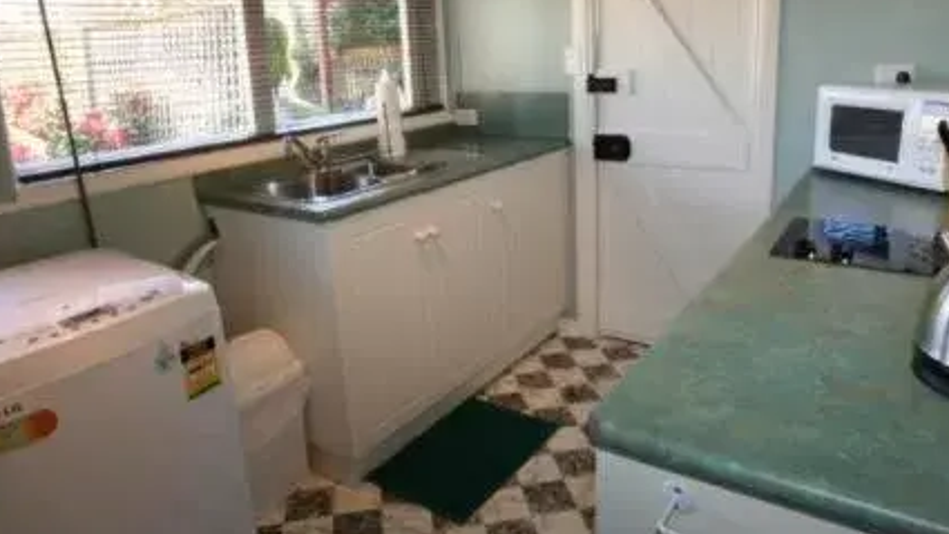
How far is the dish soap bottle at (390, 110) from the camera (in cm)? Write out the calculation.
Endpoints: (384, 68), (393, 162)
Physical span ≈ 37.4 cm
Span in pixels = sqrt((393 - 384)^2 + (162 - 68)^2) = 94 px
Focal length ≈ 660 px
Distance = focal length * physical span / span in pixels = 660 * 37.4 / 94 = 262.6 cm
